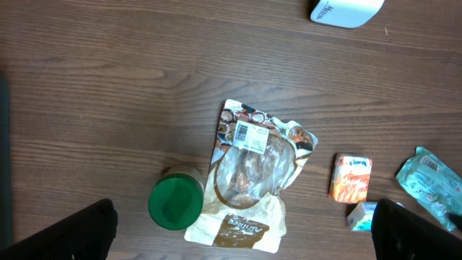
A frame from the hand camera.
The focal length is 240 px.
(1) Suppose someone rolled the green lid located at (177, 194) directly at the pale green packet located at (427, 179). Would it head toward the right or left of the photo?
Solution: right
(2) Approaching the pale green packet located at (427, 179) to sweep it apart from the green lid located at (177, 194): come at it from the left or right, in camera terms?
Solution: left
